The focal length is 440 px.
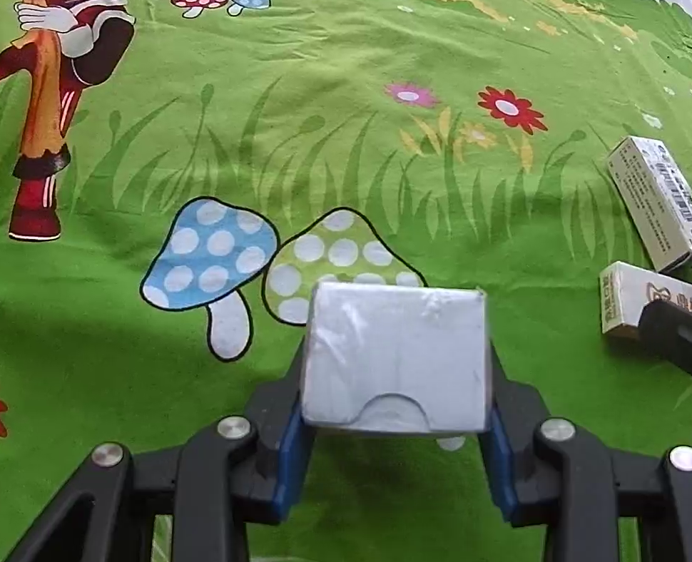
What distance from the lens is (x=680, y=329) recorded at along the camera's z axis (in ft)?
0.379

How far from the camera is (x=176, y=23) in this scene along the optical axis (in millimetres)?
207

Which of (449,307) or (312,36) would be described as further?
(312,36)

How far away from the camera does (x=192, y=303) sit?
0.470 ft

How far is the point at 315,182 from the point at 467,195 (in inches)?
2.58

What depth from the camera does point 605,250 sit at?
183 millimetres

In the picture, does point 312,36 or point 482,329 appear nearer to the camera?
point 482,329

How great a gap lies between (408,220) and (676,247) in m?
0.132

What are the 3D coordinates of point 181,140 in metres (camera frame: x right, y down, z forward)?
(-0.073, -0.059, 0.175)

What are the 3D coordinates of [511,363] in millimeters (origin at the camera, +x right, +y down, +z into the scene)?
(61, 32, 155)

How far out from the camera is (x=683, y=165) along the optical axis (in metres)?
0.223

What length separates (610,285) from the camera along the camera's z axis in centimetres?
16.2

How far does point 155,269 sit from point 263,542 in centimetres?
9.9

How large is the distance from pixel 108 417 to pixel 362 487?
87mm

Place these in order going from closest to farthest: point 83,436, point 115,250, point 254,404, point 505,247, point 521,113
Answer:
point 254,404 → point 83,436 → point 115,250 → point 505,247 → point 521,113

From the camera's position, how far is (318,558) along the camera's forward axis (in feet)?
0.394

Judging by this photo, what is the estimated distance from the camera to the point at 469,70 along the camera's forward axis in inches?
8.71

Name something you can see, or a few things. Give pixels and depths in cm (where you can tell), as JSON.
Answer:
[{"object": "plain white box", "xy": [398, 358], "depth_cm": 9.3}, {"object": "dental box", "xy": [636, 302]}, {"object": "barcoded box", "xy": [663, 202], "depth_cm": 17.0}]
